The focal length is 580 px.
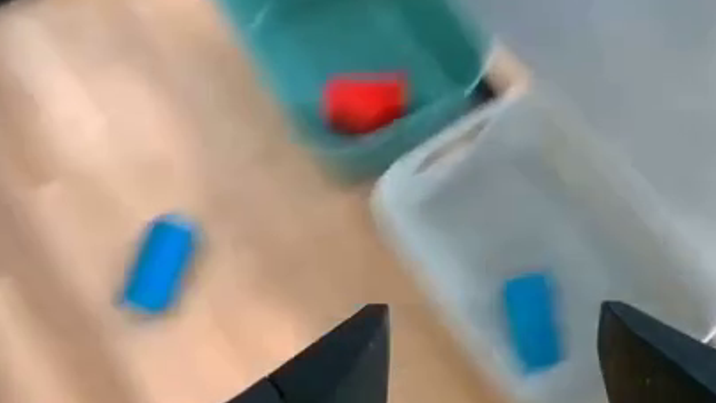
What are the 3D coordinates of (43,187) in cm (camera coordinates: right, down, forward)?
(-22.7, -0.9, 45.8)

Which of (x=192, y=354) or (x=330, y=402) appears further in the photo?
(x=192, y=354)

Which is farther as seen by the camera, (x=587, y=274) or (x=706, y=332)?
(x=587, y=274)

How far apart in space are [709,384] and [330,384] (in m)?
0.047

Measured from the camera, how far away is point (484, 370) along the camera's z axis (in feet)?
1.269

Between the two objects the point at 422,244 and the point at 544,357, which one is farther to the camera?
the point at 422,244

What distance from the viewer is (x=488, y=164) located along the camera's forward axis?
1.461 feet

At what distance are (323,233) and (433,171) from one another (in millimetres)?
94

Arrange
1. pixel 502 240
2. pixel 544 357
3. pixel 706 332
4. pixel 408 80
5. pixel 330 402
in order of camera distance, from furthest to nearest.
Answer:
1. pixel 408 80
2. pixel 502 240
3. pixel 544 357
4. pixel 706 332
5. pixel 330 402

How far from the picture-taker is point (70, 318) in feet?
1.368

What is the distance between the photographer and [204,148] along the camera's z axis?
464mm

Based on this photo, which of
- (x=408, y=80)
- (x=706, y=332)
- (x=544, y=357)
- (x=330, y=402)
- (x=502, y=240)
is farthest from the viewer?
(x=408, y=80)

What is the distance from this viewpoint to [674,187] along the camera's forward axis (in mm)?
360

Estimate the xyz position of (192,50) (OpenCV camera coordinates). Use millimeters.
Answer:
(-133, -123, 500)

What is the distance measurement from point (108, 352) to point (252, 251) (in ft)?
0.371

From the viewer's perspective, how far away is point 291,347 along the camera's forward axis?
400 millimetres

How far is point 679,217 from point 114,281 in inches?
15.35

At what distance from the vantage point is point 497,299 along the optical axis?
402 millimetres

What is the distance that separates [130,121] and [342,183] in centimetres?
17.3

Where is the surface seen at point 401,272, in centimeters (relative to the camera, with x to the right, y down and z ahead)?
(3.3, 5.2, 41.7)

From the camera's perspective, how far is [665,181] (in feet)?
1.191

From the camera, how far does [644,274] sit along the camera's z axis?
0.395m

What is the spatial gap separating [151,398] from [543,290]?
27.1cm
